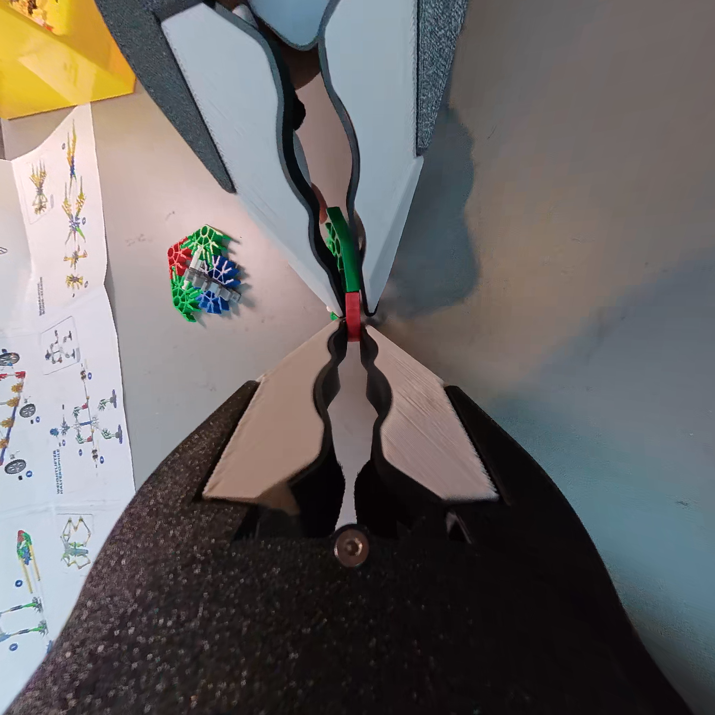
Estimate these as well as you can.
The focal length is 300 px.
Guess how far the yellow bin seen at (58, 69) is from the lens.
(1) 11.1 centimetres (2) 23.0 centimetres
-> (2)
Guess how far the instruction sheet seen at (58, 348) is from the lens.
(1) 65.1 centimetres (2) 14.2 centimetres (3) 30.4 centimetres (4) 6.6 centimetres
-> (3)
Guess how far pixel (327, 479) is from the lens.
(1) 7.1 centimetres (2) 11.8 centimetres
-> (1)
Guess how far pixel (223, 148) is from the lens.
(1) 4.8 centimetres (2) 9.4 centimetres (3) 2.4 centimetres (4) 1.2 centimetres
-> (2)
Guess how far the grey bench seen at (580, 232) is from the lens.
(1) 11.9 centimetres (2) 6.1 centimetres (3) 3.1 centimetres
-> (1)
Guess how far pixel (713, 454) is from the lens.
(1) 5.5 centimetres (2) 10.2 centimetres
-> (2)
